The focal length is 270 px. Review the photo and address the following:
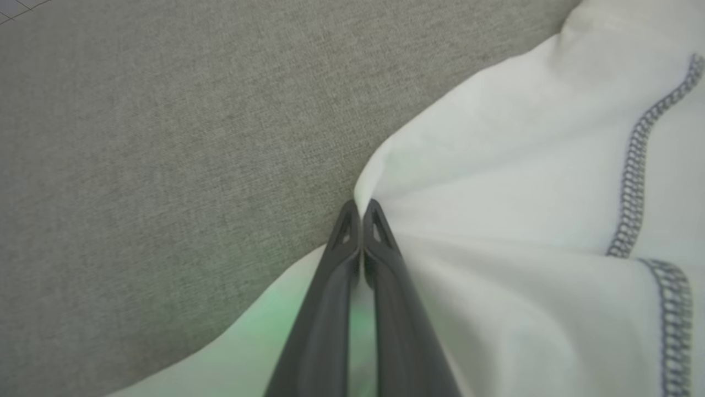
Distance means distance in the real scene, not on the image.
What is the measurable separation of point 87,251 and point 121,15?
114 mm

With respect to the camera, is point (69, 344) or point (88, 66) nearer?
point (69, 344)

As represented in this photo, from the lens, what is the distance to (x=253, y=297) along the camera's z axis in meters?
0.102

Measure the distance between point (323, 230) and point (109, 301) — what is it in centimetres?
9.4

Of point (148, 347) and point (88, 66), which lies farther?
point (88, 66)

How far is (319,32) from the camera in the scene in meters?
0.114

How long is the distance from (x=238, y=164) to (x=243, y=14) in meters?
0.069

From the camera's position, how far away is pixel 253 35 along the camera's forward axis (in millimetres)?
117

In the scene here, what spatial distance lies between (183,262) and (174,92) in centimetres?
7.3

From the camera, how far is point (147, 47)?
0.122m

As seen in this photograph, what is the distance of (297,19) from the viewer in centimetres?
11.7

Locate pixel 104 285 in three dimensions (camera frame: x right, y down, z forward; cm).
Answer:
(-10.2, 4.0, 10.7)

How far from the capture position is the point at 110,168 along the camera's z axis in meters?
0.114

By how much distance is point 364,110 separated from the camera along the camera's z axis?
0.357 feet

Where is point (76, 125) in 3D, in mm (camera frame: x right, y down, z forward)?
(-127, -29, 119)

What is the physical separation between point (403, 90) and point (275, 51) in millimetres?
57

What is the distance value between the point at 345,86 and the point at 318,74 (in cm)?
1.3

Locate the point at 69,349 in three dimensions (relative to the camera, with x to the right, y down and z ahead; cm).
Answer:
(-11.7, 6.7, 10.4)

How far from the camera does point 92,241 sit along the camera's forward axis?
0.110 meters

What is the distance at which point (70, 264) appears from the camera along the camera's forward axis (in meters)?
0.109
